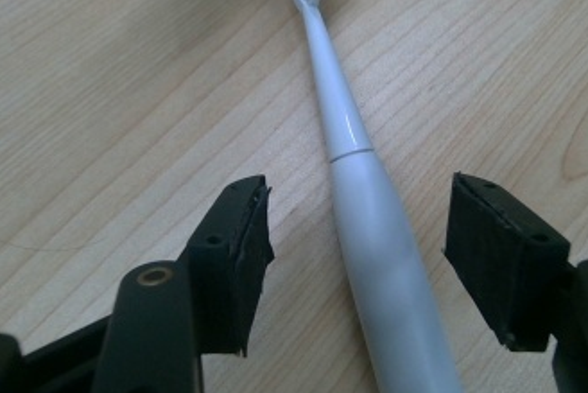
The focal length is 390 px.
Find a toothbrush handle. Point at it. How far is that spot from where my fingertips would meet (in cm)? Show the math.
Where the fingertips would meet: pixel (352, 209), depth ≈ 11.4 cm
Toothbrush handle: pixel (413, 361), depth ≈ 11.4 cm
Ahead = object depth - fingertip depth = 11.4 - 11.4 = 0.0 cm
Right of the fingertips ≈ 1.8 cm
Down from the fingertips ≈ 4.5 cm
Distance = √(ahead² + right² + down²) = √(0.0² + 1.8² + 4.5²) = 4.8 cm
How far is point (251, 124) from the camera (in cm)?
14.7
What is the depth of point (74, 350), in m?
0.063
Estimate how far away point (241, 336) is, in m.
0.074
